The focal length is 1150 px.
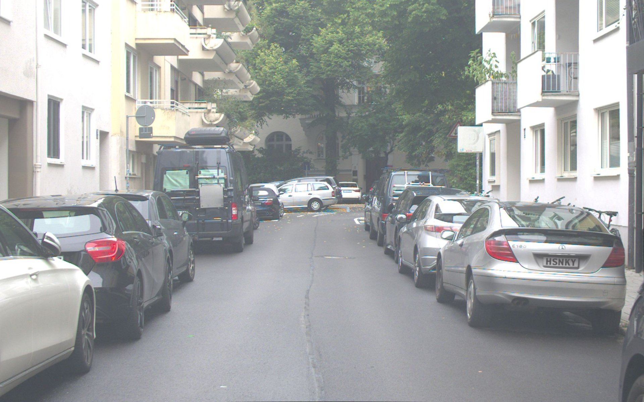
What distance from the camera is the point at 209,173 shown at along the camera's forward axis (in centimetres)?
2536

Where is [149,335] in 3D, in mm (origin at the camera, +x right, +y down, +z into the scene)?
(-1660, 1343, 11208)

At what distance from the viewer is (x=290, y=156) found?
77607 mm

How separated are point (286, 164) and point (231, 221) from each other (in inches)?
2083

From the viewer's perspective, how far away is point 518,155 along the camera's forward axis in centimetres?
3316

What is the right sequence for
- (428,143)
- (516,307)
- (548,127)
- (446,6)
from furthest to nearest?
(428,143) → (446,6) → (548,127) → (516,307)

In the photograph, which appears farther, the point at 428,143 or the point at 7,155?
the point at 428,143

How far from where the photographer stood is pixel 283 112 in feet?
231

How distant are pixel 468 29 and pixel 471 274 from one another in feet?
112

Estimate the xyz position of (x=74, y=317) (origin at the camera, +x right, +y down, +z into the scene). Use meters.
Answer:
(-1.80, 0.88, 8.40)

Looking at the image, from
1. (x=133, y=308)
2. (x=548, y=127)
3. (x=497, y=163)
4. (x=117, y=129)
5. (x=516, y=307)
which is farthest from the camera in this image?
(x=497, y=163)

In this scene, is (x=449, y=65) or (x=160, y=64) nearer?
(x=160, y=64)

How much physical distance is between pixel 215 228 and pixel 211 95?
2698 centimetres

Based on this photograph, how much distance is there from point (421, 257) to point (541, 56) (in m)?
12.2

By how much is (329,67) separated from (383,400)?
62.6 m

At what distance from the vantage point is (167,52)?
36.8 m

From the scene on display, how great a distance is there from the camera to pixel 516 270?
12267 mm

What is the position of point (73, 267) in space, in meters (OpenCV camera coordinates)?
(-1.92, 0.54, 8.95)

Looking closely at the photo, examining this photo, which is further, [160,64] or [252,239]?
[160,64]

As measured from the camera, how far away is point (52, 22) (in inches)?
961

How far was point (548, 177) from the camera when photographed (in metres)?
29.5

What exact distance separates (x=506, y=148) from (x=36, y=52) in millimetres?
18145

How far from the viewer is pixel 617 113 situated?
22873 millimetres
